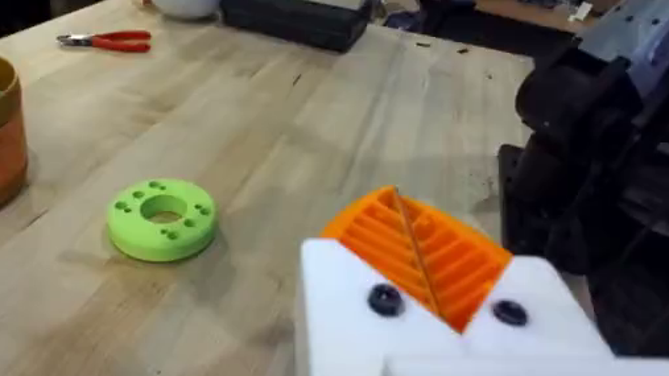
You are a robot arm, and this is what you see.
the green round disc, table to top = 2.1 cm
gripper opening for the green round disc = 8.5 cm
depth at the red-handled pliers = 71.7 cm
